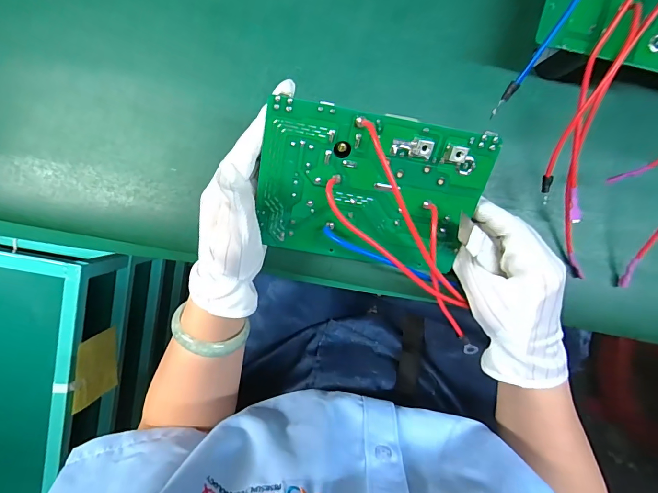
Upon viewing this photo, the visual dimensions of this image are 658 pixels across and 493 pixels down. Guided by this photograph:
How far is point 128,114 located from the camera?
0.333 metres

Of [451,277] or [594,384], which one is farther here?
[594,384]

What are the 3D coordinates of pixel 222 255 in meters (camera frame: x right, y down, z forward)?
(-0.076, 0.006, 0.263)

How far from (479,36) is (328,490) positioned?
374mm

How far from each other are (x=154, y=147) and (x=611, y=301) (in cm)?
44.0

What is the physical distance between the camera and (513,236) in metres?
0.278

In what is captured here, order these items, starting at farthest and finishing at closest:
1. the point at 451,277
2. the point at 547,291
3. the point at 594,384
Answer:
the point at 594,384
the point at 451,277
the point at 547,291

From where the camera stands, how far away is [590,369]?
1.041 metres

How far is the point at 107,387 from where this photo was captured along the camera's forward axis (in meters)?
0.563

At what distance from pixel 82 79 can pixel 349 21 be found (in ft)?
0.800

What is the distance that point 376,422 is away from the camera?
323 millimetres

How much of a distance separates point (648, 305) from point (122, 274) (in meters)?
0.655

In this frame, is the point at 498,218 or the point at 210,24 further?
the point at 210,24

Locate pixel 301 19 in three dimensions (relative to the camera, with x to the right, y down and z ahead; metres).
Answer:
(-0.024, -0.198, 0.327)

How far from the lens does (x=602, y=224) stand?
352mm

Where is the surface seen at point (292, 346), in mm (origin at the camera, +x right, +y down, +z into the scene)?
(-44, 120, 449)

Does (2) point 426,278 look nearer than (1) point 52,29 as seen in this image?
Yes

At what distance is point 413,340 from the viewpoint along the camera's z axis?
46.8 cm

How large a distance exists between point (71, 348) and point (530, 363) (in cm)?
51.7

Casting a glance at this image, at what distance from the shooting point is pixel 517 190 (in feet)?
1.151

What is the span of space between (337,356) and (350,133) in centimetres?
26.8

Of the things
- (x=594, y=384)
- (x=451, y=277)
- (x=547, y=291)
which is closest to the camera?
(x=547, y=291)

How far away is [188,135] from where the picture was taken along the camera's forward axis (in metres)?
0.335
